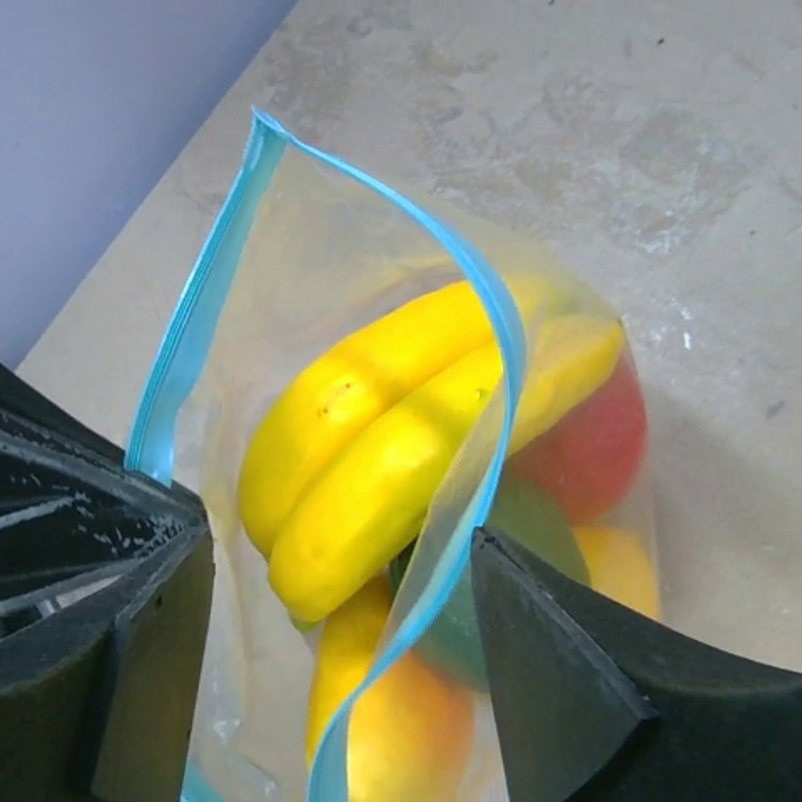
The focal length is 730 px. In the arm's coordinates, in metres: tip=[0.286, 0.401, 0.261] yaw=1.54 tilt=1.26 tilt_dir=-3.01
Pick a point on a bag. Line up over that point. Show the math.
Bag: at (393, 351)
Going straight down, the gripper lands at: (578, 642)
Offset right in the picture ~ -0.015 m
Offset up in the picture ~ 0.078 m
Picture right, in the arm's axes = (cos(yaw), sin(yaw)) = (cos(1.54), sin(1.54)) = (0.031, 1.000)
Picture up, in the arm's axes = (-sin(yaw), cos(yaw)) = (-1.000, 0.031)
Move = offset right * picture right + offset up * picture up = -0.015 * (0.031, 1.000) + 0.078 * (-1.000, 0.031) = (-0.078, -0.013) m
Target = tip + move = (0.286, 0.401) + (-0.078, -0.013) = (0.208, 0.388) m
Length of the move = sqrt((-0.078)**2 + (-0.013)**2) = 0.079 m
Lined up before moving (within 0.02 m)? 0.079 >= 0.02, so no
